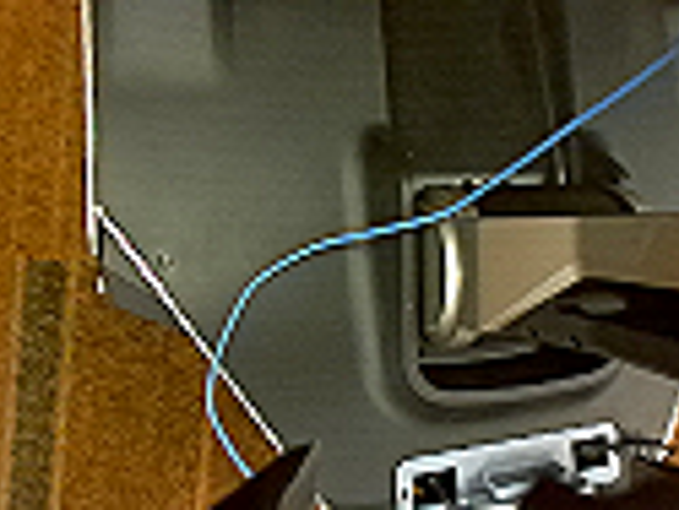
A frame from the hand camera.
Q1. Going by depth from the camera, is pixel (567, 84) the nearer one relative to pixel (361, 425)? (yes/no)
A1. no

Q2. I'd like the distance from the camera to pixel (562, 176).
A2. 0.455 meters

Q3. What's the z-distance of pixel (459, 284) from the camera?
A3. 0.317 meters

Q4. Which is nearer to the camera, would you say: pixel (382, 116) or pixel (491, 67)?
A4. pixel (382, 116)

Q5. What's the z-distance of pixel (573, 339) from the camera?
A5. 0.255 meters

